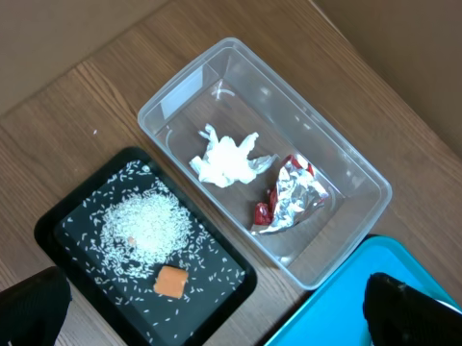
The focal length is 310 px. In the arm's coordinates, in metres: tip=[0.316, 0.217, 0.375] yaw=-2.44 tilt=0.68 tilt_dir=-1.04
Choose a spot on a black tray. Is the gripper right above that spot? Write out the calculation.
Black tray: at (64, 240)
Where the gripper would land: (181, 248)
Offset right in the image ≈ -0.168 m
Offset up in the image ≈ 0.009 m
Image right, in the arm's axes = (cos(yaw), sin(yaw)) = (cos(-2.44), sin(-2.44)) = (-0.764, -0.645)
Image up, in the arm's axes = (-sin(yaw), cos(yaw)) = (0.645, -0.764)
Move = offset right · image right + offset up · image up = -0.168 · (-0.764, -0.645) + 0.009 · (0.645, -0.764) = (0.134, 0.101) m
Target = tip + move = (0.316, 0.217) + (0.134, 0.101) = (0.450, 0.318) m
Distance to move = √(0.134² + 0.101²) = 0.168 m
Lined up (within 0.02 m)? 0.168 ≥ 0.02, so no
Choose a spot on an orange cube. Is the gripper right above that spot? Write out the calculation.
Orange cube: at (169, 281)
Where the gripper would land: (181, 248)
Offset right in the image ≈ -0.015 m
Offset up in the image ≈ -0.044 m
Image right, in the arm's axes = (cos(yaw), sin(yaw)) = (cos(-2.44), sin(-2.44)) = (-0.764, -0.645)
Image up, in the arm's axes = (-sin(yaw), cos(yaw)) = (0.645, -0.764)
Move = offset right · image right + offset up · image up = -0.015 · (-0.764, -0.645) + (-0.044) · (0.645, -0.764) = (-0.017, 0.043) m
Target = tip + move = (0.316, 0.217) + (-0.017, 0.043) = (0.299, 0.260) m
Distance to move = √((-0.017)² + 0.043²) = 0.046 m
Lined up (within 0.02 m)? 0.046 ≥ 0.02, so no
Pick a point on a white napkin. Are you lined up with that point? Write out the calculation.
White napkin: at (231, 161)
Where the gripper would land: (181, 248)
Offset right in the image ≈ 0.068 m
Offset up in the image ≈ 0.124 m
Image right, in the arm's axes = (cos(yaw), sin(yaw)) = (cos(-2.44), sin(-2.44)) = (-0.764, -0.645)
Image up, in the arm's axes = (-sin(yaw), cos(yaw)) = (0.645, -0.764)
Move = offset right · image right + offset up · image up = 0.068 · (-0.764, -0.645) + 0.124 · (0.645, -0.764) = (0.028, -0.139) m
Target = tip + move = (0.316, 0.217) + (0.028, -0.139) = (0.344, 0.078) m
Distance to move = √(0.028² + (-0.139)²) = 0.142 m
Lined up (within 0.02 m)? 0.142 ≥ 0.02, so no
